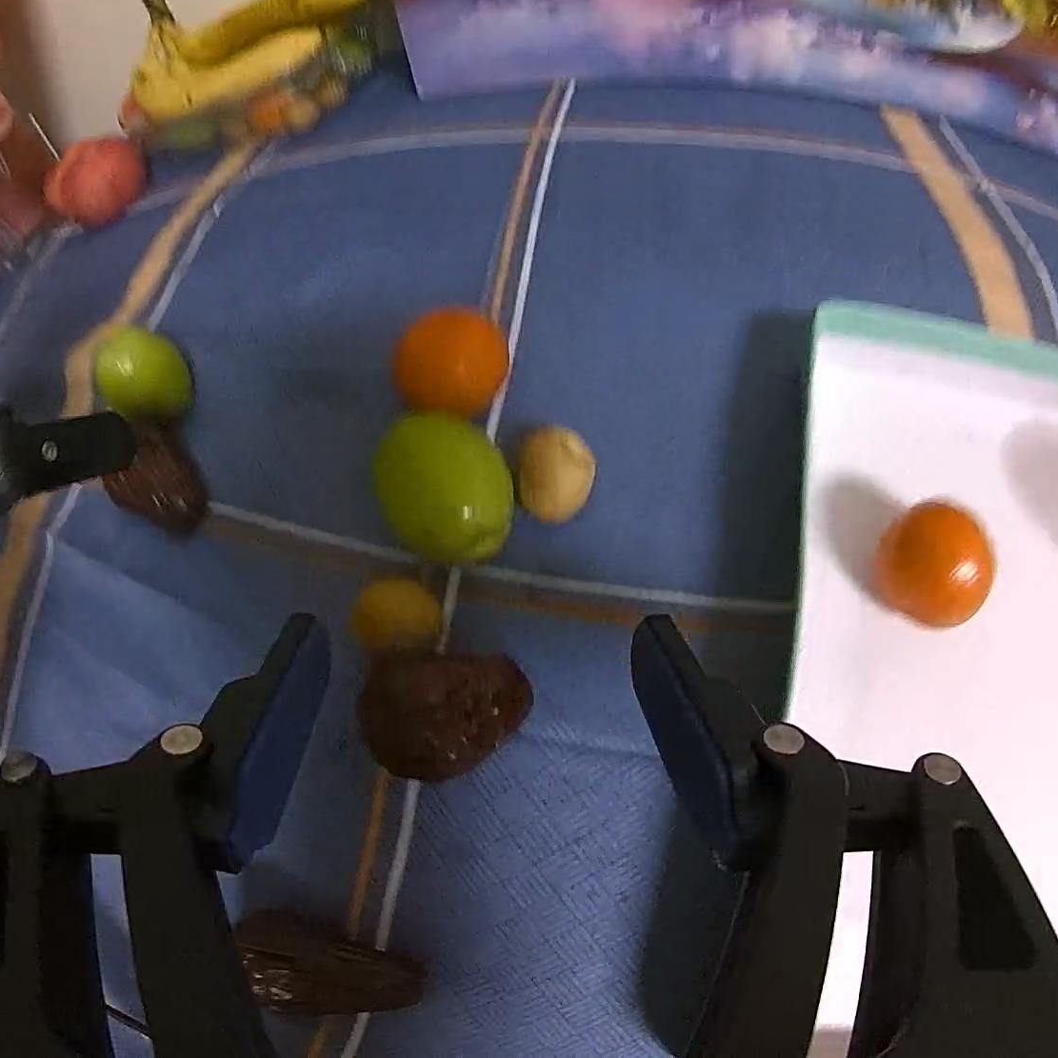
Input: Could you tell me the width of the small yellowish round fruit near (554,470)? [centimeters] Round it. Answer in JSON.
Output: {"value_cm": 2}
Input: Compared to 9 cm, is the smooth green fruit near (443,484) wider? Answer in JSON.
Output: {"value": false}
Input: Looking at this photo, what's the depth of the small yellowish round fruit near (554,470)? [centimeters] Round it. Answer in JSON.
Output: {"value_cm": 16}
